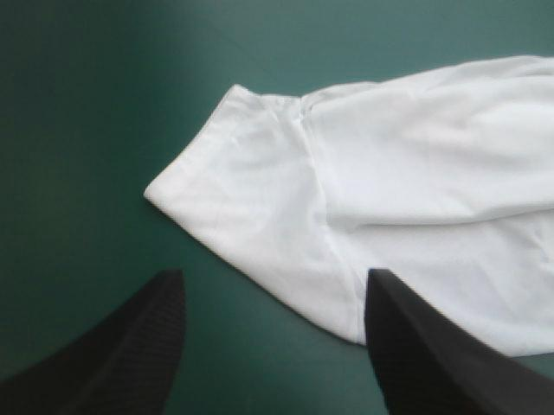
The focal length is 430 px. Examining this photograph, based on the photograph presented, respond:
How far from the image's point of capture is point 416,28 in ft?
1.386

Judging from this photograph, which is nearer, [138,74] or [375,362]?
[375,362]

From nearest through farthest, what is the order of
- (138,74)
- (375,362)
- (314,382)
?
1. (375,362)
2. (314,382)
3. (138,74)

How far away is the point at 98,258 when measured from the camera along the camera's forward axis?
315mm

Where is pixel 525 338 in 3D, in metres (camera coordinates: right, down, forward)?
(0.171, 0.104, 0.293)

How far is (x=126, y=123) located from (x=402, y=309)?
12.88 inches

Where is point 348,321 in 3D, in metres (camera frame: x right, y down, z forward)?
(0.051, 0.092, 0.293)

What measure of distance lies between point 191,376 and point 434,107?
0.953ft

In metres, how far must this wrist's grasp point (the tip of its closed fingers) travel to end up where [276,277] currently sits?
0.184

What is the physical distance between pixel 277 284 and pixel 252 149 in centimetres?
11.5

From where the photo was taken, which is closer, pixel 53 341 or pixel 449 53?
pixel 53 341

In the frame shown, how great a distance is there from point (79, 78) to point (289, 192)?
0.733 ft

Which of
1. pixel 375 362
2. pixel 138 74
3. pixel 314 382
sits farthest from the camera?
pixel 138 74

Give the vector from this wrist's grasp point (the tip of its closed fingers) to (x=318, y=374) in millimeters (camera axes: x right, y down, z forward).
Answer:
(28, 93, 163)

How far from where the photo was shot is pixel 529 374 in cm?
7.0

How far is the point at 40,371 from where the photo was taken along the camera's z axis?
0.231 feet

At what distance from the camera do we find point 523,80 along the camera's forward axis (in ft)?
1.241

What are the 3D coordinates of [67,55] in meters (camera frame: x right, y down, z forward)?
(-0.192, -0.122, 0.403)

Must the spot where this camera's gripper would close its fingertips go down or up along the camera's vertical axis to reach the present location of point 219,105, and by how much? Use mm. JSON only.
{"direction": "up", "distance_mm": 103}

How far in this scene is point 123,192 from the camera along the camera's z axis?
339 millimetres

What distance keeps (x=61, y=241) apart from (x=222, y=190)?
12.3 cm

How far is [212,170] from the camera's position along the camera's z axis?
1.115ft

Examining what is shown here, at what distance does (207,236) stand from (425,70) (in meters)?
0.252

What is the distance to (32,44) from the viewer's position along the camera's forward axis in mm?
407

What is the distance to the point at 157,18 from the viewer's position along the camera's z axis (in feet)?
1.401

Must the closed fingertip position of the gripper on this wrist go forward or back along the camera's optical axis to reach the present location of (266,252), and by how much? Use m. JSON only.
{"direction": "forward", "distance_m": 0.188}
